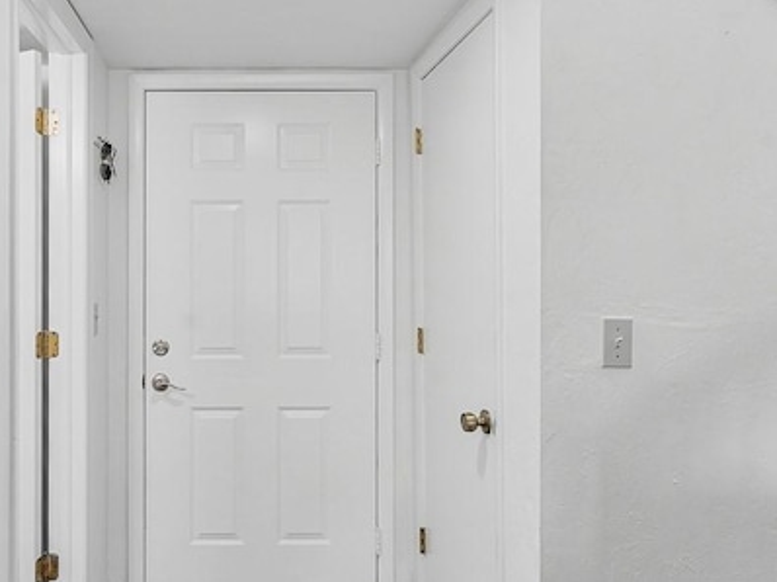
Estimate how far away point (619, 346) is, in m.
1.494
